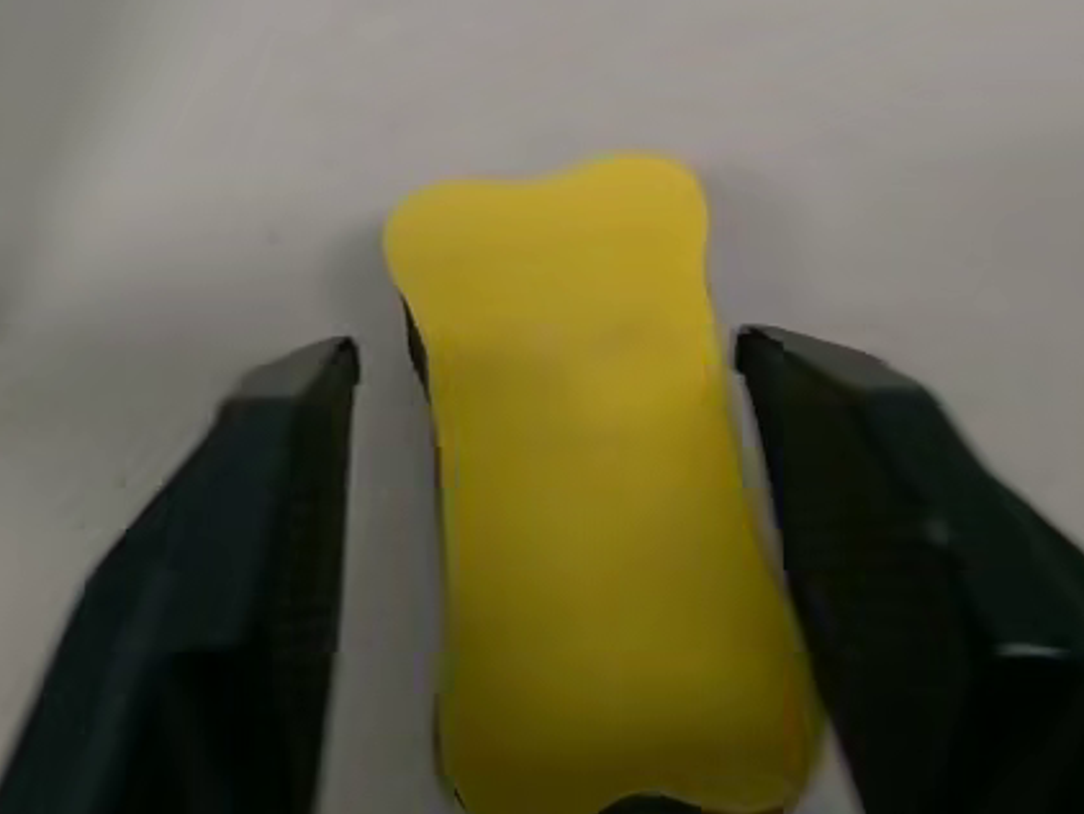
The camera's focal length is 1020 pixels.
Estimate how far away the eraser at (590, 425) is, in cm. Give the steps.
Actual size ≈ 6.6 cm
Edges: (559, 172), (638, 799)
Apparent size = √((638 − 559)² + (799 − 172)²) = 632 px
Depth = focal length × actual size ÷ apparent size = 1020 × 6.6 ÷ 632 = 10.7 cm
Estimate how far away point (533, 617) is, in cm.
9.3
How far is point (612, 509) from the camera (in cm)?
9.7
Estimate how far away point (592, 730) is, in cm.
8.7
